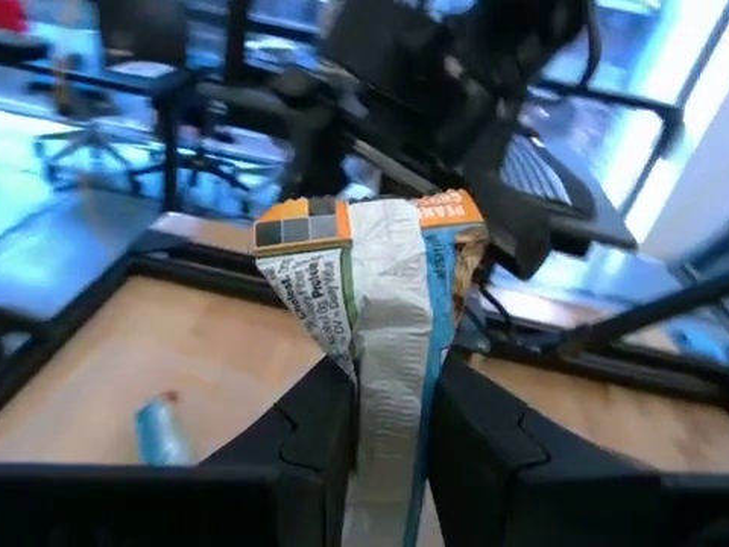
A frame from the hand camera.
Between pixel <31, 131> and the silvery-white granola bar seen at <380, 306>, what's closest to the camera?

silvery-white granola bar seen at <380, 306>

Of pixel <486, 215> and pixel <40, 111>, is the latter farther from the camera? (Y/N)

Y.

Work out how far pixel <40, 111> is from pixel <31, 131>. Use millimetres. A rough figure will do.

153

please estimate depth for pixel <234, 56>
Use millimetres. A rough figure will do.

857

